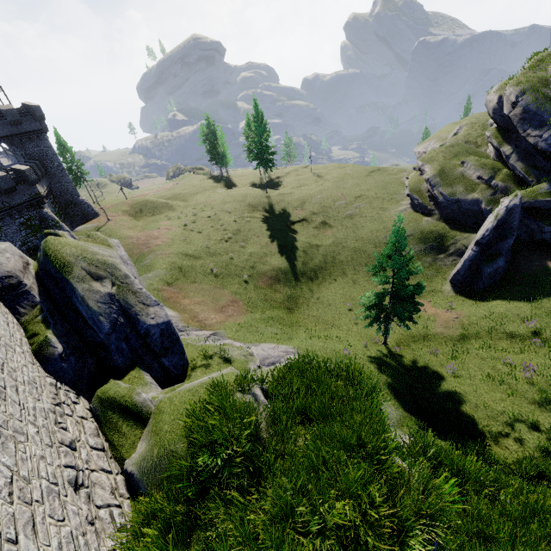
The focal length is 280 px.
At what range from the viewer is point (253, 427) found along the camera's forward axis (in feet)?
19.7

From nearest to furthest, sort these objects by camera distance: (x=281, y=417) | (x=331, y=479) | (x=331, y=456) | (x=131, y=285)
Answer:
(x=331, y=479) → (x=331, y=456) → (x=281, y=417) → (x=131, y=285)

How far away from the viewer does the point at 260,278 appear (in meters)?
32.1

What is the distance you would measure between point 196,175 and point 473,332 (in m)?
71.6

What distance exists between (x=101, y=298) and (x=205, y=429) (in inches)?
297

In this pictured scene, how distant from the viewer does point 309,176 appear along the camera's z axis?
59250mm

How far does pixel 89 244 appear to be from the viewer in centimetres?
1285

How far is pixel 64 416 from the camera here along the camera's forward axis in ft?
25.4

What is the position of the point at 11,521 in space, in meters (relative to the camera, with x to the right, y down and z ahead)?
(-3.63, 3.38, 3.79)

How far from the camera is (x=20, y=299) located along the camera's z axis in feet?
33.4

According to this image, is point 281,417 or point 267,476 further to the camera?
point 281,417

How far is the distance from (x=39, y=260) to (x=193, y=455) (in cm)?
1123

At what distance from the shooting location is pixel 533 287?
23.0 metres

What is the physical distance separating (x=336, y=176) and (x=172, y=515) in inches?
2224

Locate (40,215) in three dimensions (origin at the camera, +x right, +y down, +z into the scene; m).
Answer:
(-28.69, -7.29, 33.56)

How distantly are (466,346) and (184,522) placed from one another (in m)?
22.6

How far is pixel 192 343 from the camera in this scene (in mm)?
16719

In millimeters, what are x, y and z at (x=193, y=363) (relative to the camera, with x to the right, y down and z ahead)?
(-4043, 4339, 13547)

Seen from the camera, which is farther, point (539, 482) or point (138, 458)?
point (539, 482)

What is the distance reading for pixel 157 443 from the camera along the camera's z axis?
7.16 meters

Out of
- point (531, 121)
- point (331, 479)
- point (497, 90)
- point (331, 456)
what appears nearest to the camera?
point (331, 479)

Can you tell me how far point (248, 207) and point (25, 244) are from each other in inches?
1177

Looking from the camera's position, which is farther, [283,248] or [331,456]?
[283,248]
